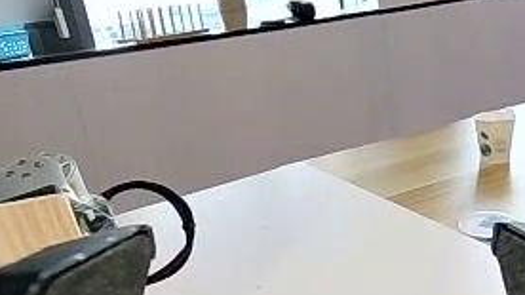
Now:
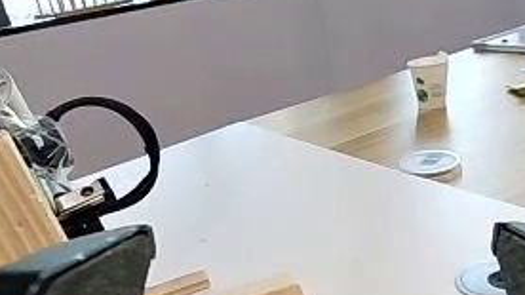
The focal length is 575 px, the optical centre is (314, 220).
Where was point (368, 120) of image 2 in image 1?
[428, 171]
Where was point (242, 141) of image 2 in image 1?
[301, 183]
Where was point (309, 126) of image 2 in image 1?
[368, 171]
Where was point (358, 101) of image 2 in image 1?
[420, 149]
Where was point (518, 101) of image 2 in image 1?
out of view
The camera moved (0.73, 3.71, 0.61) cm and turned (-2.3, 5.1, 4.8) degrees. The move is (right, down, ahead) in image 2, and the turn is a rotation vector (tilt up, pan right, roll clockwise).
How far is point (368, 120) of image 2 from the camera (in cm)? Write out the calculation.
In image 1: (428, 171)
Lens distortion: small
With the camera's turn undone = (428, 171) rotated by (2.3, -5.1, -4.8) degrees = (371, 141)
Shift in y = 141 - 120 = 21 px
Pixels from centre = 141 - 220 = -79 px
Depth = (focal length * move down - pixels from centre * move ahead) / shift = (575 * 3.71 - (-79) * 0.61) / 21 = (2133.25 - (-48.19)) / 21 = 2181.44 / 21 = 103.9 cm
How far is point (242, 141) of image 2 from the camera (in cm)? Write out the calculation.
In image 1: (301, 183)
Lens distortion: small
With the camera's turn undone = (301, 183) rotated by (2.3, -5.1, -4.8) degrees = (245, 163)
Shift in y = 163 - 141 = 22 px
Pixels from centre = 163 - 220 = -57 px
Depth = (focal length * move down - pixels from centre * move ahead) / shift = (575 * 3.71 - (-57) * 0.61) / 22 = (2133.25 - (-34.77)) / 22 = 2168.02 / 22 = 98.5 cm
